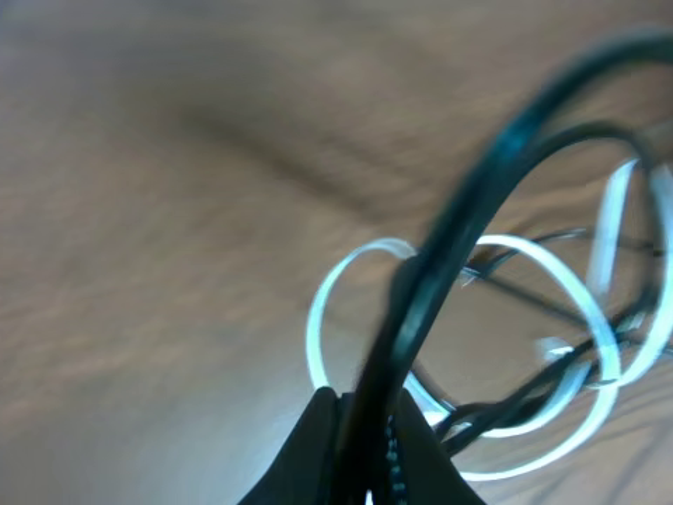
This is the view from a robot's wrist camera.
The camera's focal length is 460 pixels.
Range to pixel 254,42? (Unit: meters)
Approx. 0.331 meters.

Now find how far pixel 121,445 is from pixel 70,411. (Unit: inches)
Approx. 1.4 inches.

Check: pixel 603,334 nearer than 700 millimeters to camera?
Yes.

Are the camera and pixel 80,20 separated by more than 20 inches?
No.

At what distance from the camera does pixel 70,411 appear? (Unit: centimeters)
Approx. 28.6 centimeters.

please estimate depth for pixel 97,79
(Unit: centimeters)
Approx. 31.2 centimeters.

